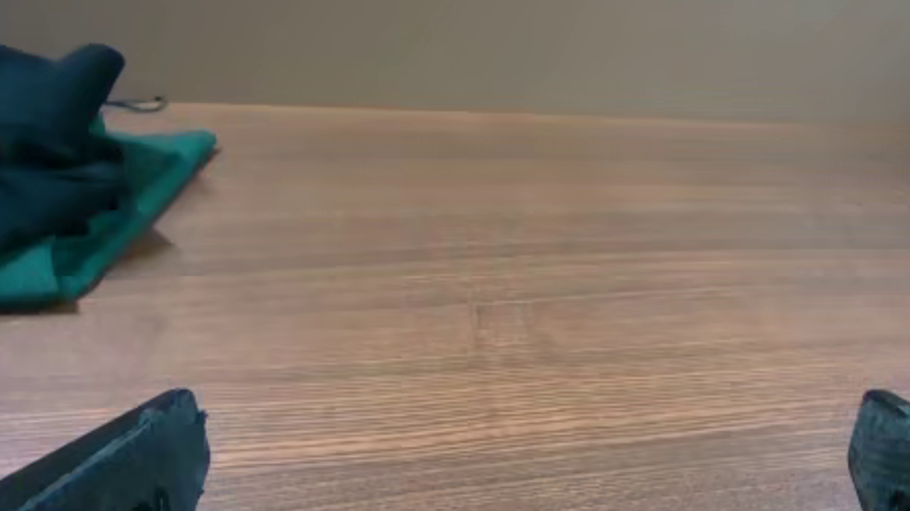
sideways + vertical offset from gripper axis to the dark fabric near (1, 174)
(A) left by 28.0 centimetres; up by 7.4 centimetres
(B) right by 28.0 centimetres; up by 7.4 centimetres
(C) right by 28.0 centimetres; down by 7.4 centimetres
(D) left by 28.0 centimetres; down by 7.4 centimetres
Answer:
(D) left by 28.0 centimetres; down by 7.4 centimetres
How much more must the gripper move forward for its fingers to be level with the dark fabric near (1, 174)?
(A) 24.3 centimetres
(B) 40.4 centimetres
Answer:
(A) 24.3 centimetres
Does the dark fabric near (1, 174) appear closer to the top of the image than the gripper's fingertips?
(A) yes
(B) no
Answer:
(A) yes
